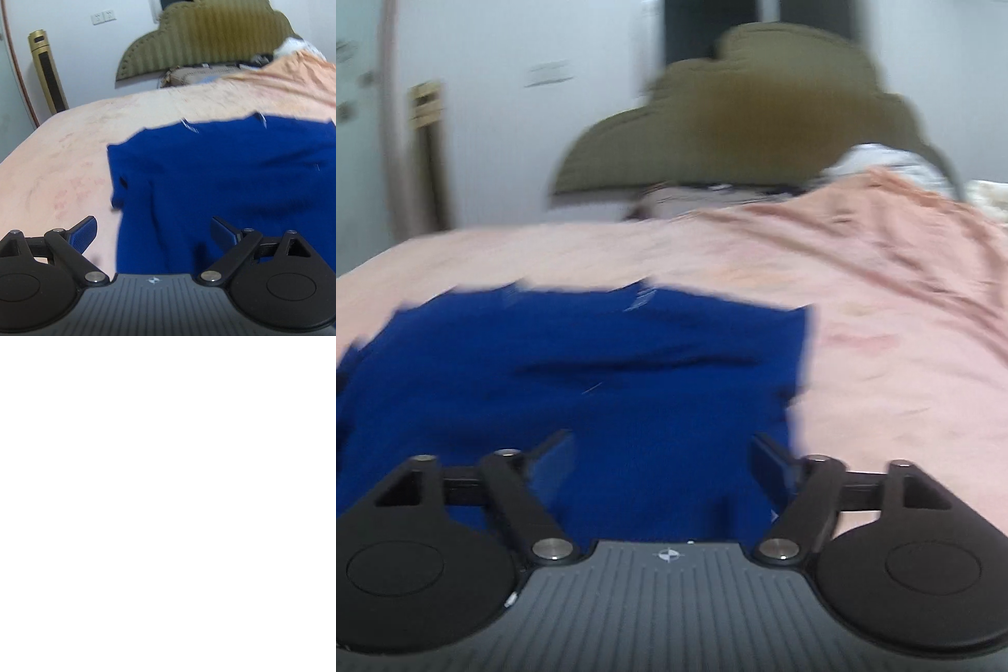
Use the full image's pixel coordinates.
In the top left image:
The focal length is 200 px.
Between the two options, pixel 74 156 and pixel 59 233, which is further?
pixel 74 156

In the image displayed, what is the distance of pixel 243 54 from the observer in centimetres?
144.5

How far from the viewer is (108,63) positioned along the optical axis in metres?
1.28

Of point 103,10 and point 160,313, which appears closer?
point 160,313

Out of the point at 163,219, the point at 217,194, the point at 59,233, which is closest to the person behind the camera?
the point at 59,233

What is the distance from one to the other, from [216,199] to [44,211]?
0.25 m

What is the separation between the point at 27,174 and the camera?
35.9 centimetres

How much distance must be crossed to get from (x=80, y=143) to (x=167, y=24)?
50.70 inches

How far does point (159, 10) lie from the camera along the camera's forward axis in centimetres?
116.4

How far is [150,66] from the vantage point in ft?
4.42

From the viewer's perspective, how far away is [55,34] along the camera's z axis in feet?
3.44

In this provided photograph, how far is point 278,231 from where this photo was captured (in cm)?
18.0

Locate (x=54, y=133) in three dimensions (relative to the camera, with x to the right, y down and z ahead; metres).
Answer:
(-0.352, -0.113, 0.542)

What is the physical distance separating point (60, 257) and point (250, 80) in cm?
79.0

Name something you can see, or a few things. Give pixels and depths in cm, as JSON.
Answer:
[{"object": "pale pink sheet", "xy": [50, 159], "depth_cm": 39.7}, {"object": "olive-green scalloped padded headboard", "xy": [209, 34], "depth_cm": 129.6}, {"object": "royal-blue knit garment", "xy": [235, 180], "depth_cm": 25.3}, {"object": "tall gold-and-black tower appliance", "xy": [46, 72], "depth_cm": 98.4}]

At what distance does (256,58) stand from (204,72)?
1.305ft

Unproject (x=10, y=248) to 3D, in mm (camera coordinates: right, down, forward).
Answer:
(-77, 40, 68)

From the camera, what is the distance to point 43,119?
4.466 feet
